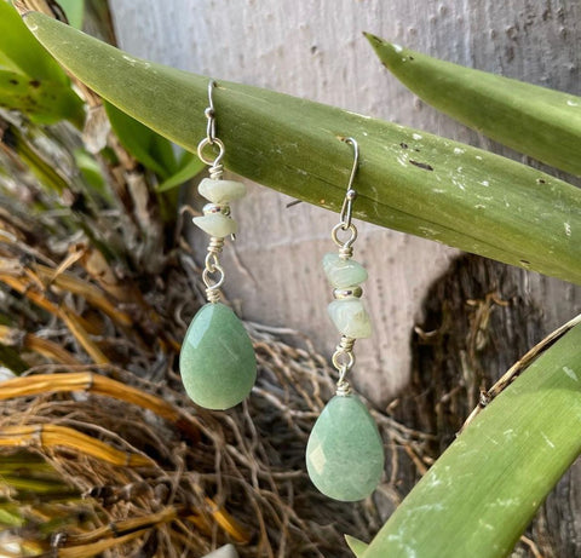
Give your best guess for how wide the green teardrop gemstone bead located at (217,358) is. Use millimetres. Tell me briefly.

It measures about 13 millimetres.

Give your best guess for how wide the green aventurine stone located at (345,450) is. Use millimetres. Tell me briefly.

It measures about 13 millimetres.

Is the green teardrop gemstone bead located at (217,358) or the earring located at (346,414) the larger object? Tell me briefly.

The earring, I'd say.

